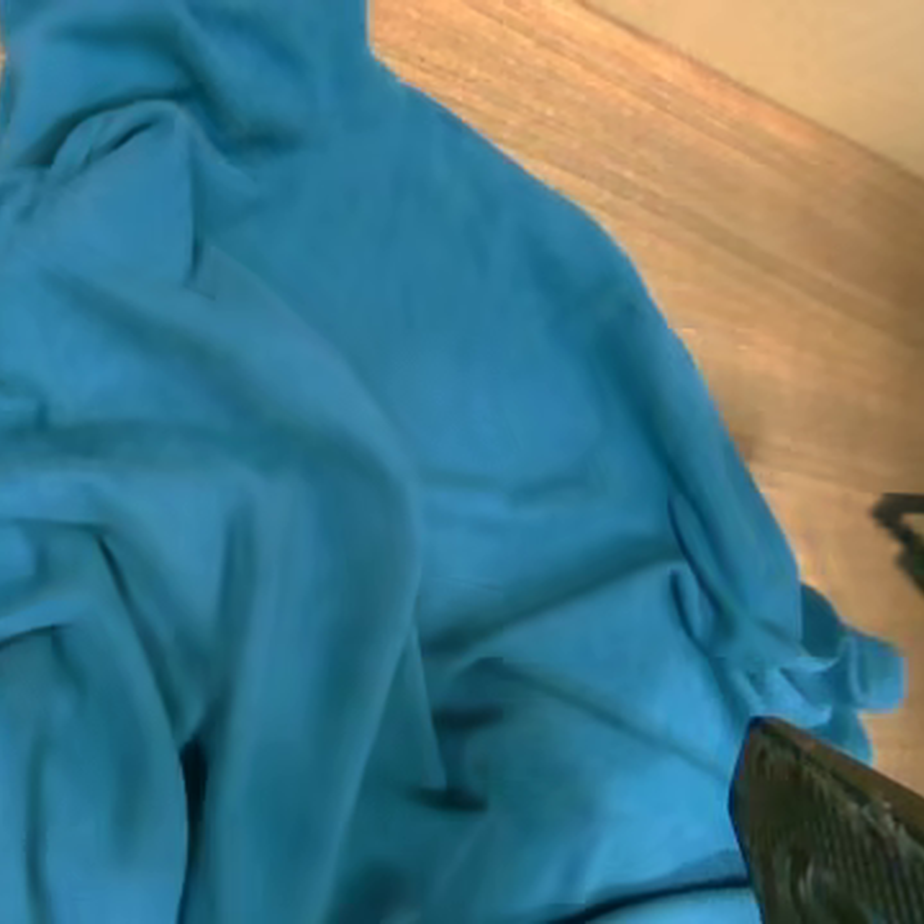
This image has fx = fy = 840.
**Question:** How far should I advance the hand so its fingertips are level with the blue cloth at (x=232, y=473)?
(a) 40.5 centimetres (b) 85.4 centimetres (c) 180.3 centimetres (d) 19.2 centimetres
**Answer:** (d)

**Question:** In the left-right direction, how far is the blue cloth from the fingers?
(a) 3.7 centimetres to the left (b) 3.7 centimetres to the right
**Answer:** (a)

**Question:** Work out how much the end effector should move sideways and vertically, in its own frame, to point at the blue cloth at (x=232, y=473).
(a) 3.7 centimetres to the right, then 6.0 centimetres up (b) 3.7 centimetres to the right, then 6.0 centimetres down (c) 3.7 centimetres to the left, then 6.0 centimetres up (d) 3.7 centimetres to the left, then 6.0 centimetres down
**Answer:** (d)

